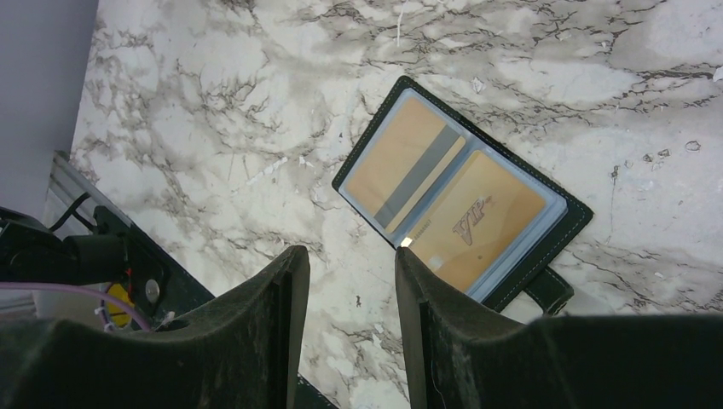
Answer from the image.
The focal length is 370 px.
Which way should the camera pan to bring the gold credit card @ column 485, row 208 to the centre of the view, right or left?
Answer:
Right.
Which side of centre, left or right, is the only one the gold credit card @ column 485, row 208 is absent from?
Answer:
Left.
